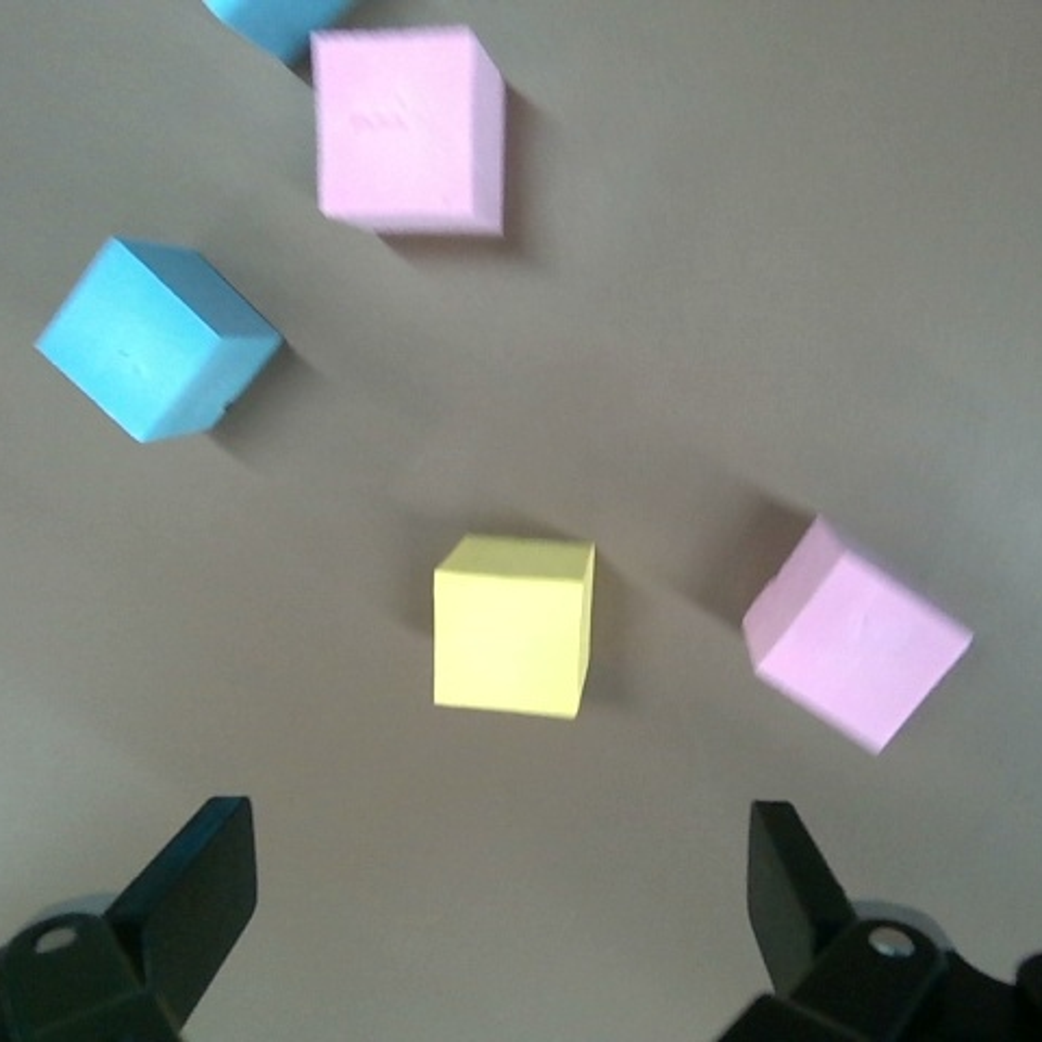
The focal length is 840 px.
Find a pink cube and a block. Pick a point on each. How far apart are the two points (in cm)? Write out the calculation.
Pink cube: at (409, 98), depth ≈ 31.0 cm
Block: at (153, 335), depth ≈ 34.3 cm
Gap in the image plane ≈ 13.7 cm
Depth gap = 34.3 - 31.0 = 3.3 cm
Straight-line distance = √(gap in the image plane² + depth gap²) = √(13.7² + 3.3²) = 14.1 cm
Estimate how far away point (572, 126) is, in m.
0.359
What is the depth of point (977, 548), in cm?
37.9
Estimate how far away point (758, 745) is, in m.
0.415
